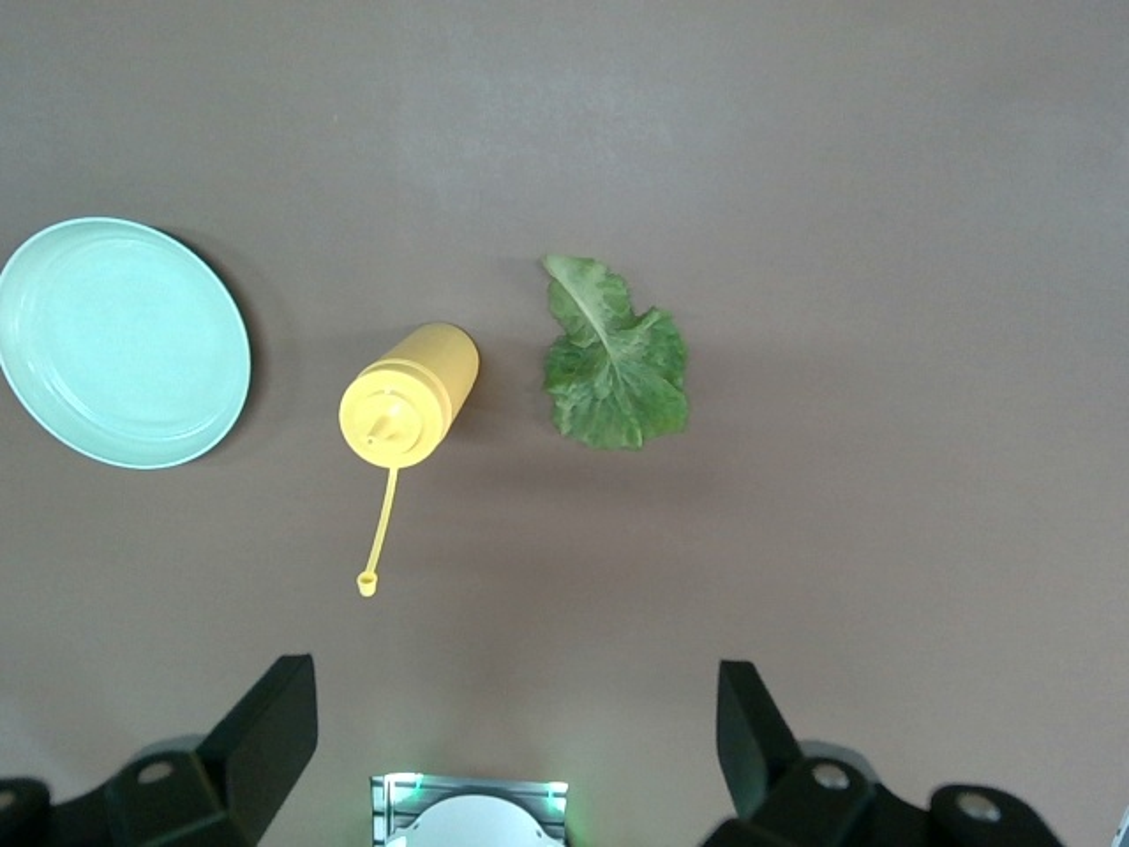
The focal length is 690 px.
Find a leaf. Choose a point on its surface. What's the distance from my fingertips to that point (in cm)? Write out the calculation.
Where the fingertips would meet: pixel (523, 675), depth ~ 16.4 cm
Leaf: pixel (618, 362), depth ~ 54.4 cm
Ahead = object depth - fingertip depth = 54.4 - 16.4 = 38.0 cm
Right of the fingertips ~ 5.0 cm
Down from the fingertips ~ -11.0 cm
Straight-line distance = sqrt(ahead**2 + right**2 + down**2) = sqrt(38.0**2 + 5.0**2 + (-11.0)**2) = 39.9 cm
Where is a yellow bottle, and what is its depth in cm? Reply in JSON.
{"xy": [397, 410], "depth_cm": 39.4}
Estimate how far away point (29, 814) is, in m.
0.097
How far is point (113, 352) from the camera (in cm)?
55.3
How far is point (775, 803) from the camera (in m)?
0.100
